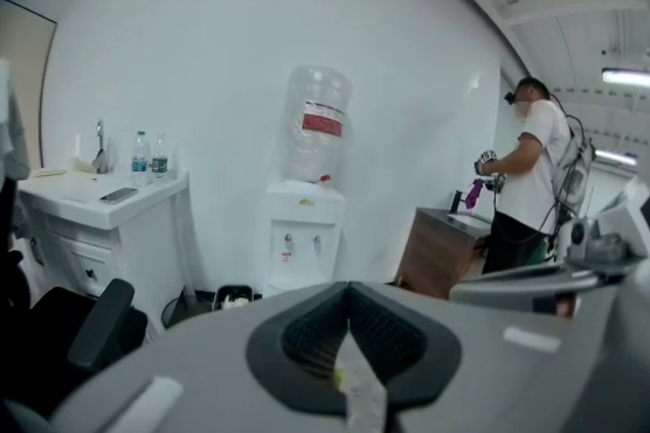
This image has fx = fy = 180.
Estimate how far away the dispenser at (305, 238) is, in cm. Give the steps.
Real size ≈ 26.8 cm
Edge pixels: (269, 237), (339, 239)
Apparent size = √((339 − 269)² + (239 − 237)²) = 70 px
Depth = focal length × real size ÷ apparent size = 180 × 26.8 ÷ 70 = 68.9 cm
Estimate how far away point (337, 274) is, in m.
1.089
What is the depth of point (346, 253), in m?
1.066
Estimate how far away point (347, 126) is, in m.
0.853
